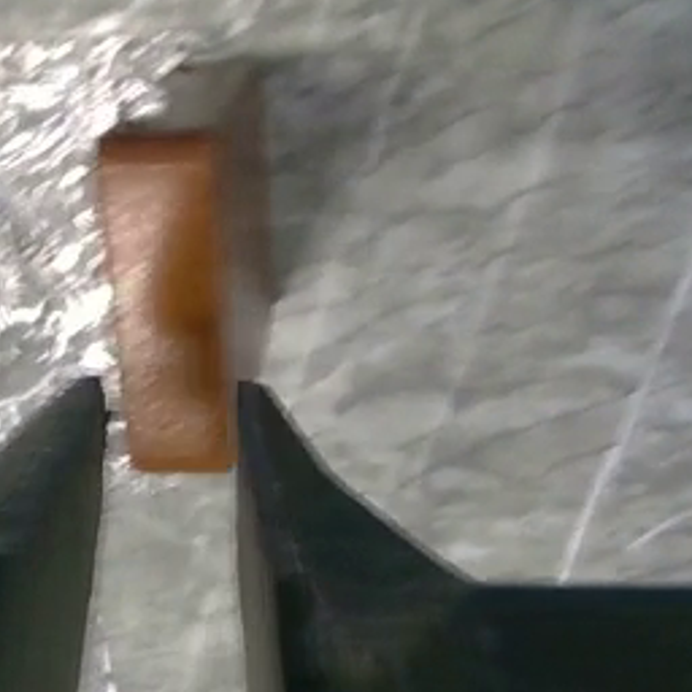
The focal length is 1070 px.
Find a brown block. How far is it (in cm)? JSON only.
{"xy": [179, 177], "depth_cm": 16.5}
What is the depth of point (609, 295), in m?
0.24
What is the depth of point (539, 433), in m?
0.25
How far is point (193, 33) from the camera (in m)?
0.23
